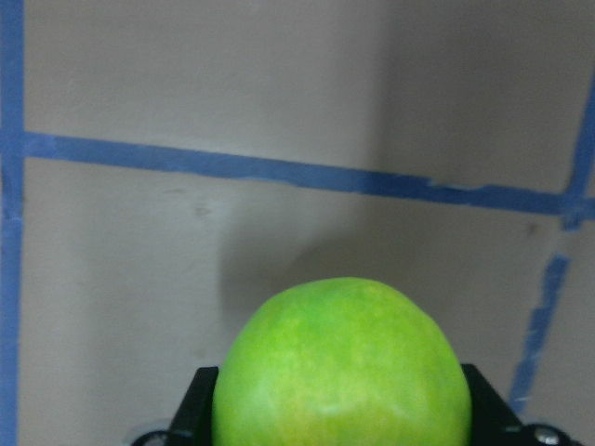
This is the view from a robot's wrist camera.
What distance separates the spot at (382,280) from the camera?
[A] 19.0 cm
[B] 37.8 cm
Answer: [A] 19.0 cm
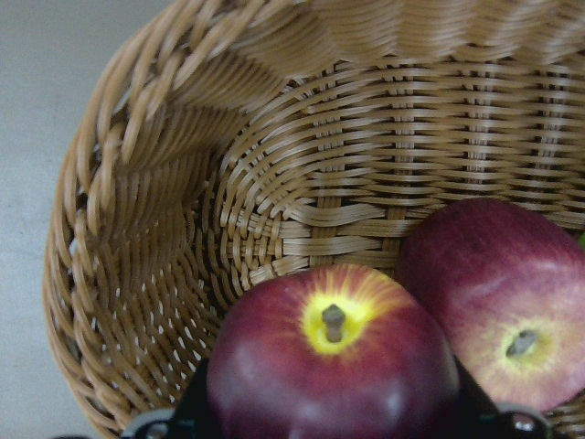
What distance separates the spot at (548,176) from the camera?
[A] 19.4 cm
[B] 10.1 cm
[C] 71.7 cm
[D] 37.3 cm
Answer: [A] 19.4 cm
